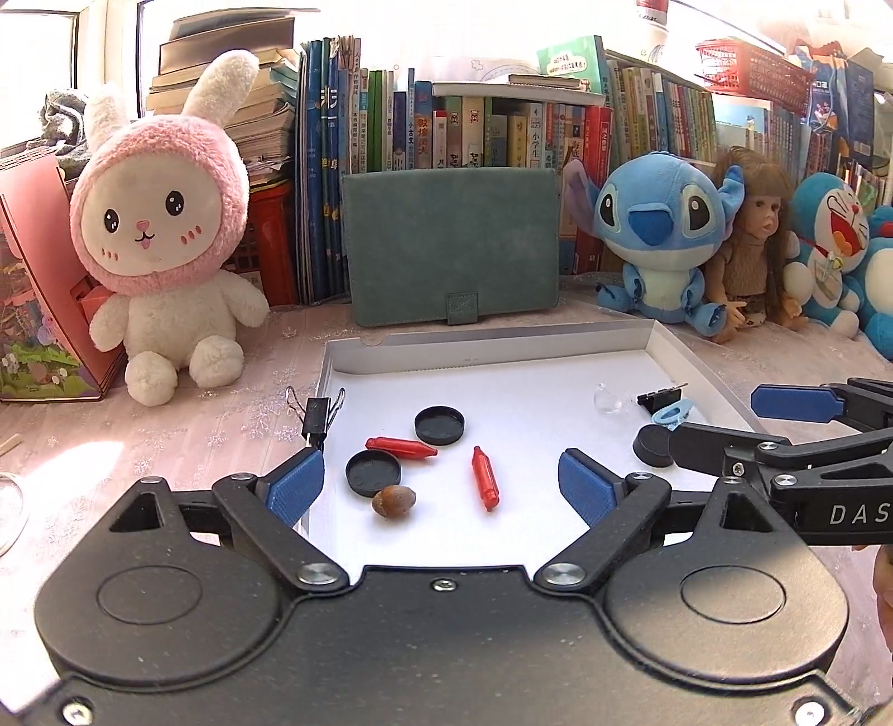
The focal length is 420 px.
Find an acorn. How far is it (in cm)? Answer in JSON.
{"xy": [394, 501], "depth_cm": 21.4}
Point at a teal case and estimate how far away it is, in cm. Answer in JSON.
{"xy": [450, 246], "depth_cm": 39.2}
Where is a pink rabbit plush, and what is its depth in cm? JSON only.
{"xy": [162, 234], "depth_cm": 25.2}
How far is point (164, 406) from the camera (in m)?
0.29
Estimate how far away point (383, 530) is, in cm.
21.3
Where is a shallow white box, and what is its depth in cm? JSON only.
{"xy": [503, 335], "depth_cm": 34.4}
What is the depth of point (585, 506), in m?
0.11
